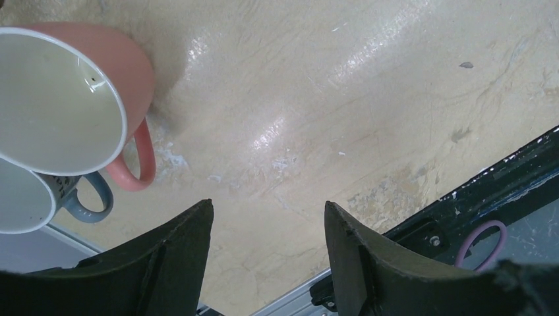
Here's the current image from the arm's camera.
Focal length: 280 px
Which side of the grey-blue mug @ (35, 193) do I nudge, left or right, so it ends up closer to the middle of the image? Answer: Left.
Reading the photo as a north-up map, which of the pink mug @ (78, 77) or the grey-blue mug @ (35, 193) would you reach first when walking in from its northern edge? Answer: The pink mug.
In normalised coordinates running from -1 at the left edge to +1 at the right edge, is the pink mug @ (78, 77)'s horizontal coordinate negative or positive? Answer: Negative.
